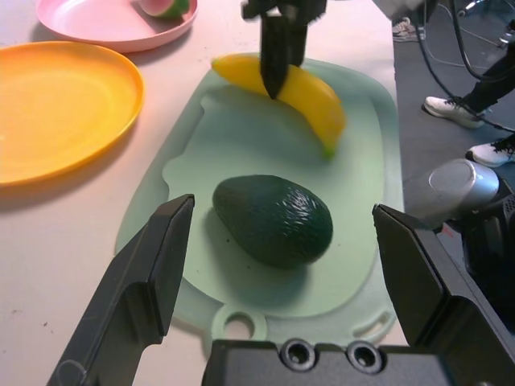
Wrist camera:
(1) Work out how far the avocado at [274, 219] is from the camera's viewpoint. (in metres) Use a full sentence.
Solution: Seen from the camera, the avocado at [274, 219] lies at a depth of 0.177 m.
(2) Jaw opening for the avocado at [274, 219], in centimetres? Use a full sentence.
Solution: A grasp on the avocado at [274, 219] requires a jaw opening of about 5.1 cm.
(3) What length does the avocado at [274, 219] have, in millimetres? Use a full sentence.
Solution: Measured end to end, the avocado at [274, 219] is approximately 83 mm.
